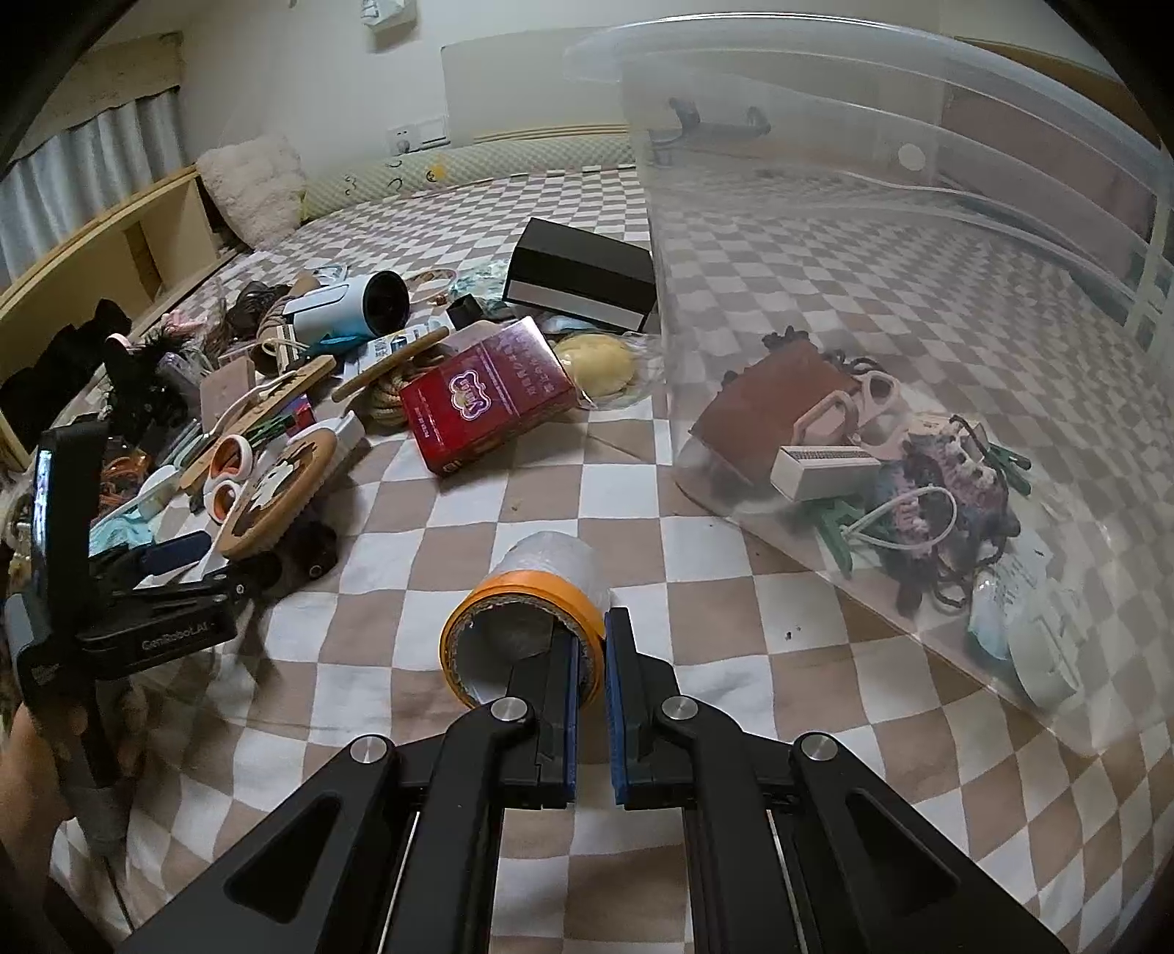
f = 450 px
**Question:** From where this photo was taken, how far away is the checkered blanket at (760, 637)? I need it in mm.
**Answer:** 172

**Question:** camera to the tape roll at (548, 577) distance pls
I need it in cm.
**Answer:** 11.1

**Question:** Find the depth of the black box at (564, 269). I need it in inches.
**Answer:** 11.9

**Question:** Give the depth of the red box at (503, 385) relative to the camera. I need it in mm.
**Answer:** 229

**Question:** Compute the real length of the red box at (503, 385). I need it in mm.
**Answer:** 85

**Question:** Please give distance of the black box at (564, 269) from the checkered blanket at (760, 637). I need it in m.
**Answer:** 0.278

